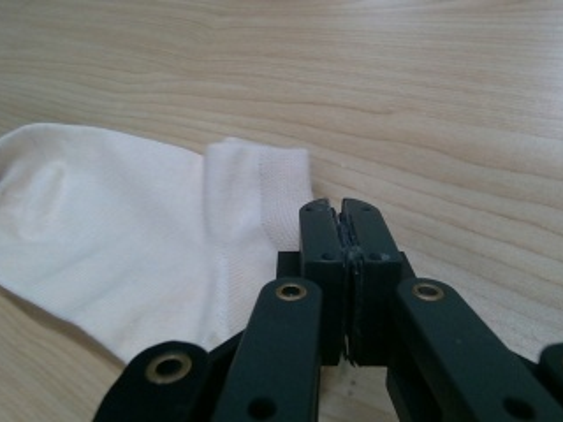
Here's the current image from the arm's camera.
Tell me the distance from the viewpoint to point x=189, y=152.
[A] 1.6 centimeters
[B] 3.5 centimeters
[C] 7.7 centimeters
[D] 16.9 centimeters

[D] 16.9 centimeters

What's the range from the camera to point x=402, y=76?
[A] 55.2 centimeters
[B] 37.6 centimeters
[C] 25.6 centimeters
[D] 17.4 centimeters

[D] 17.4 centimeters

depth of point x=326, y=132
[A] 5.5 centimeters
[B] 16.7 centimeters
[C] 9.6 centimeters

[B] 16.7 centimeters

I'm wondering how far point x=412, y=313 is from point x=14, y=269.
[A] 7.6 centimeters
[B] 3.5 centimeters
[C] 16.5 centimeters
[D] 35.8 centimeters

[C] 16.5 centimeters

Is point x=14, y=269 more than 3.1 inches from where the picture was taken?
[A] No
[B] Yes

[B] Yes

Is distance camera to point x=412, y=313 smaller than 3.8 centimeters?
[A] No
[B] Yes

[A] No

